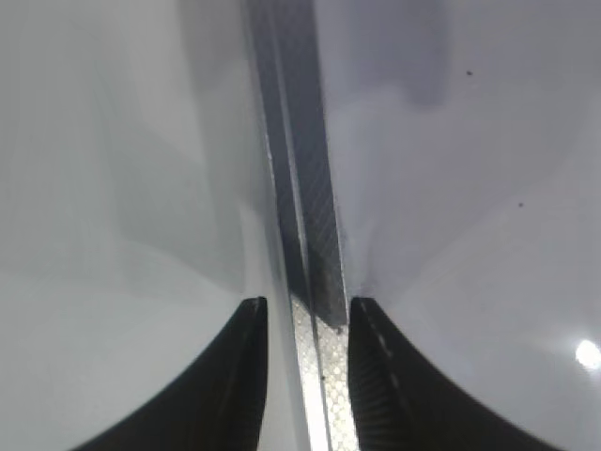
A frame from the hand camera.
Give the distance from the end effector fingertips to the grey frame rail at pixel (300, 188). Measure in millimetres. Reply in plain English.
The Euclidean distance from the gripper fingertips to the grey frame rail at pixel (300, 188) is 38 millimetres.
